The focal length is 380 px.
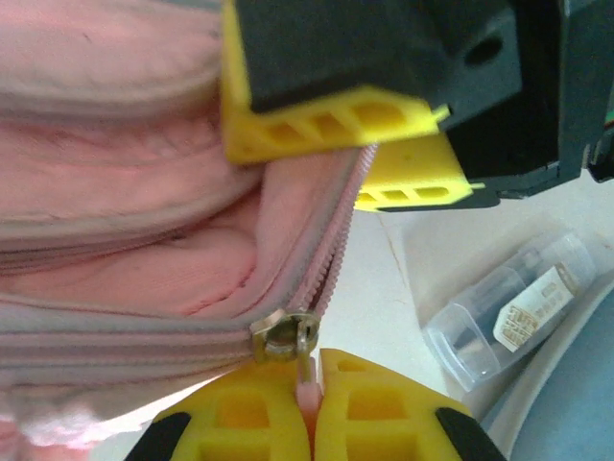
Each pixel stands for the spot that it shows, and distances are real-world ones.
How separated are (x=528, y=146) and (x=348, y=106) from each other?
0.049m

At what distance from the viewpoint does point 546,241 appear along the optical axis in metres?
0.248

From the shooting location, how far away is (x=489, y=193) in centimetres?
10.2

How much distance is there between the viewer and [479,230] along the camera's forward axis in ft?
0.800

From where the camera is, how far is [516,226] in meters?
0.254

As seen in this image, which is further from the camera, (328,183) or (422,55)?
(328,183)

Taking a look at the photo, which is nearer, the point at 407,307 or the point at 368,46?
the point at 368,46

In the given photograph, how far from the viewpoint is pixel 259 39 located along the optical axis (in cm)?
7.7

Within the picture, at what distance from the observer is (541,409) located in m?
0.189

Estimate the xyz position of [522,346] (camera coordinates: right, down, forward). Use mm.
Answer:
(120, 65, 209)

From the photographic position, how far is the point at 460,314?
0.700 ft

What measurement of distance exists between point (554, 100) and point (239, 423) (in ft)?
0.255

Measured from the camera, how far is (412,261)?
22.3 centimetres

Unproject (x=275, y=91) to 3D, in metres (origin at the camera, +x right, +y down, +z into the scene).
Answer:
(-0.006, -0.026, 0.072)

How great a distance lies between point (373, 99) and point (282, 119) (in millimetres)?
19

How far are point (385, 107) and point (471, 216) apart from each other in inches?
7.99

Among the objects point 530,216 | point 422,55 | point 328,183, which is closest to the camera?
point 422,55

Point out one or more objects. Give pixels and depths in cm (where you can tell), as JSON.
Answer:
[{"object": "slider", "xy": [285, 339], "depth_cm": 7.7}, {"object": "clear tube", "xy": [507, 306]}]
